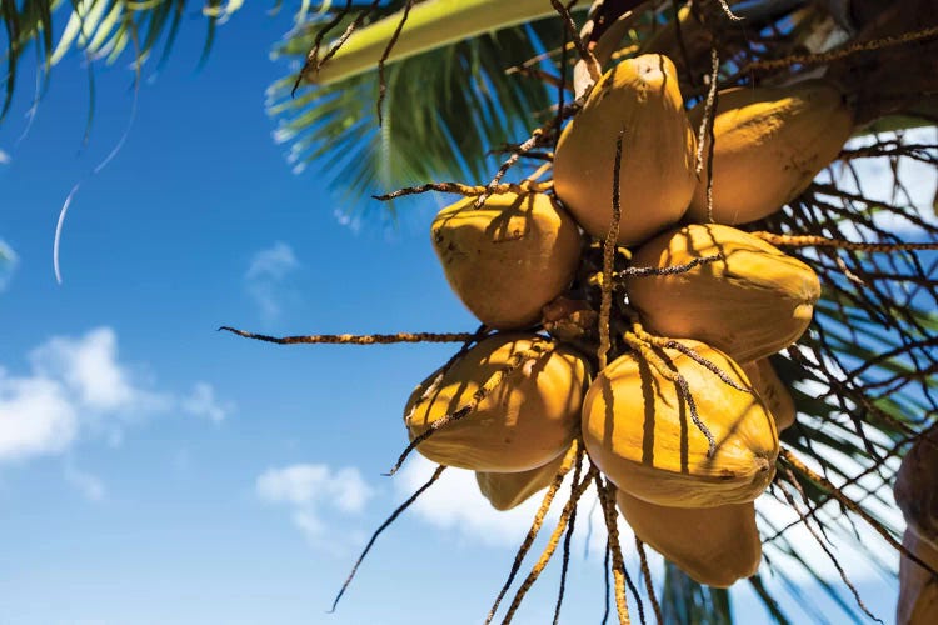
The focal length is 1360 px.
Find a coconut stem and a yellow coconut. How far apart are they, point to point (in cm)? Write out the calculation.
Coconut stem: at (354, 338), depth ≈ 152.5 cm
Yellow coconut: at (670, 438), depth ≈ 138.6 cm
Offset across the image ≈ 34.9 cm
Depth offset = 152.5 − 138.6 = 13.9 cm
Straight-line distance = √(offset across the image² + depth offset²) = √(34.9² + 13.9²) = 37.6 cm
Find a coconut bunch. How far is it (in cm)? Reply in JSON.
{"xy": [637, 309], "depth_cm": 154.0}
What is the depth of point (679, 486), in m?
1.404
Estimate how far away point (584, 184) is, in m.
1.519
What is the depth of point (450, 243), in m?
1.542
